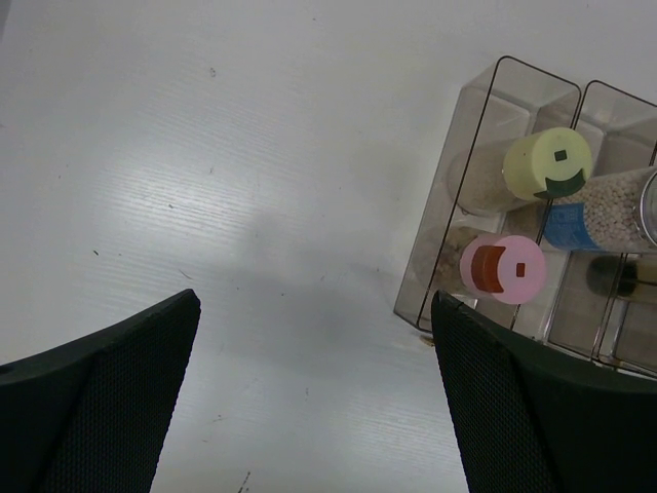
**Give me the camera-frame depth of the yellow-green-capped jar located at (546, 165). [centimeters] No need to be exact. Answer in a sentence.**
Along the camera's viewing axis, the yellow-green-capped jar located at (546, 165) is 27 cm out.

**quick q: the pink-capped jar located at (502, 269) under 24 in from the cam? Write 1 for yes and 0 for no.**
1

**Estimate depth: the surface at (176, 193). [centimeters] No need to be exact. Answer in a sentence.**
Measured from the camera, the surface at (176, 193) is 33 cm away.

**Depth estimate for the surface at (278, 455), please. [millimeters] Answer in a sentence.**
Measured from the camera, the surface at (278, 455) is 354 mm away.

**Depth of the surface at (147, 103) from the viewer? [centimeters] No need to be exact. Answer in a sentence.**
The surface at (147, 103) has a depth from the camera of 32 cm.

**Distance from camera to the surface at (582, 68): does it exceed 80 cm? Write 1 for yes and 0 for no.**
0

